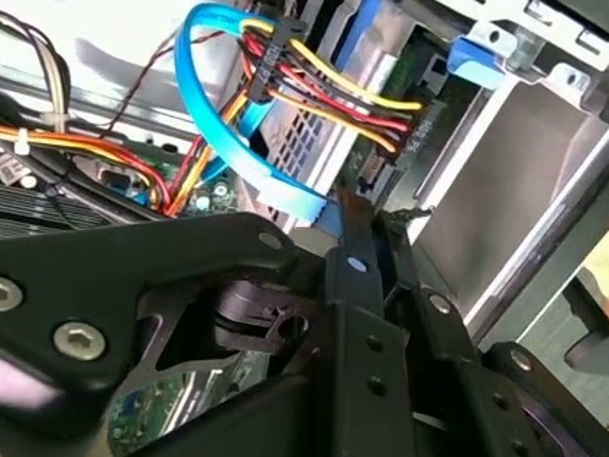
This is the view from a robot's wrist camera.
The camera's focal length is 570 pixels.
I'd like the distance from the camera to point (382, 230). Measure in inches. Just the number. 5.8
Which is the more distant of point (603, 385) and point (240, 28)? point (603, 385)
Can you tell how far point (401, 26) is from the camera in inches? Just the number. 7.0
From the camera, how far is point (93, 119) in inches? Just the number. 12.2
Do you think point (307, 248) or point (213, 6) is closer to the camera? point (307, 248)
Compute the norm of the vector from point (382, 230) to point (240, 28). Measure in inches. Just the number. 3.0
